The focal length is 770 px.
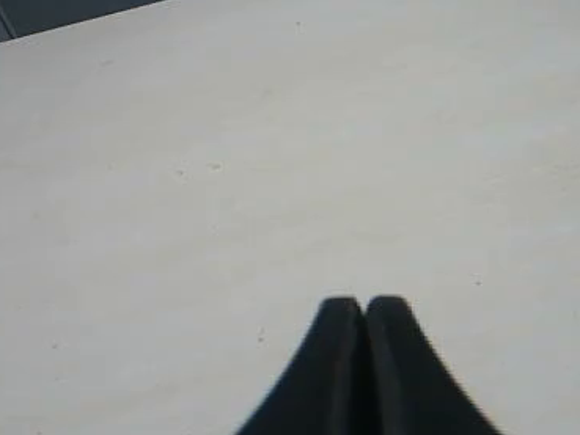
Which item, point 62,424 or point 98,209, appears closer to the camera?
point 62,424

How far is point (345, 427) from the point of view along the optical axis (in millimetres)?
83

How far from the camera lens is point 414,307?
1.109 feet

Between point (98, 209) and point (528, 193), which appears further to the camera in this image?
point (98, 209)

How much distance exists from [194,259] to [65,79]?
10.30 inches

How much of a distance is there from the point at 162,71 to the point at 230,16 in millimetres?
83

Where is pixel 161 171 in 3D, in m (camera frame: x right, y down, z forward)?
(-0.076, -0.027, 0.468)

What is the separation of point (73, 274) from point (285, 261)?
0.377 ft

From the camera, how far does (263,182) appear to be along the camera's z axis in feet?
1.423

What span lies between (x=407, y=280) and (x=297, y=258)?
0.058m

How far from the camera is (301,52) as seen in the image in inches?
21.15

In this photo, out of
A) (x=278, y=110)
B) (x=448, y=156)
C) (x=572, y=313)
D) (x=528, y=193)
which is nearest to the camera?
(x=572, y=313)

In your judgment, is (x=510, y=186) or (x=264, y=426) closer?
(x=264, y=426)

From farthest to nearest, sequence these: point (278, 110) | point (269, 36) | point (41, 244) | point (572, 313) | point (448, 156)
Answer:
1. point (269, 36)
2. point (278, 110)
3. point (41, 244)
4. point (448, 156)
5. point (572, 313)

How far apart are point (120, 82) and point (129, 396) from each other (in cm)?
28.9

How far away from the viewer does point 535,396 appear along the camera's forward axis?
0.955 ft

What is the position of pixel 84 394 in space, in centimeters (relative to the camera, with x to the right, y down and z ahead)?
(-8.8, 7.6, 35.3)

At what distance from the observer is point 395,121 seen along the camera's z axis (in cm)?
44.5

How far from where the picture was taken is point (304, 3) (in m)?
0.596

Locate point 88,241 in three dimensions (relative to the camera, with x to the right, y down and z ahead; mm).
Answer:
(-108, 12, 434)

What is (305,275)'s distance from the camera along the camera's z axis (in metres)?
0.371

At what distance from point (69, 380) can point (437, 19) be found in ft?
1.087

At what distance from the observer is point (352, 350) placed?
0.098 metres
